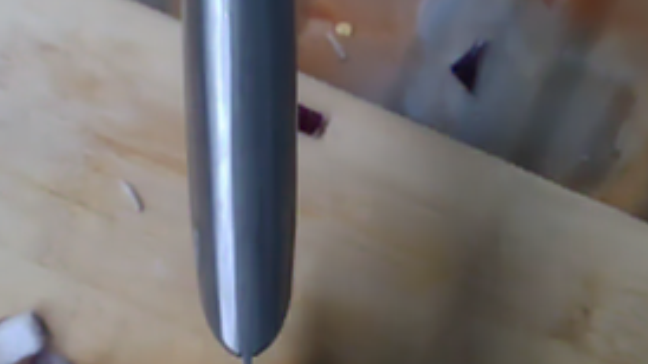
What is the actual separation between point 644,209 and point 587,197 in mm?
16

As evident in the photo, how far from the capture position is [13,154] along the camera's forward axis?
0.952 feet

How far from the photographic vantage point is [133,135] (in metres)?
0.292

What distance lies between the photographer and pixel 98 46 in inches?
11.52

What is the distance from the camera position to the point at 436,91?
31.1 cm

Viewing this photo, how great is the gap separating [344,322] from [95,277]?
0.227 ft

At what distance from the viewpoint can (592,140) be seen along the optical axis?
31.2cm

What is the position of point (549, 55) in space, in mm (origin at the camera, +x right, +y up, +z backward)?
(65, 36, -313)

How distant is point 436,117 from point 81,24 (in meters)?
0.104

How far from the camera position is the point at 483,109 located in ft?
1.022

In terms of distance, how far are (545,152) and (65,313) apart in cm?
14.3

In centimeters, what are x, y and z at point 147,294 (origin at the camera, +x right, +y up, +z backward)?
(-4.8, -3.1, -29.0)

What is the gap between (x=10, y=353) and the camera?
283 millimetres

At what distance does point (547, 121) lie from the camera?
1.023 ft

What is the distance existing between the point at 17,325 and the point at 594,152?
0.170 m

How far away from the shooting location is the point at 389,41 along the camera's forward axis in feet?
1.022

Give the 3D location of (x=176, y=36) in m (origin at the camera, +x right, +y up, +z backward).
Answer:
(-0.041, 0.040, -0.294)
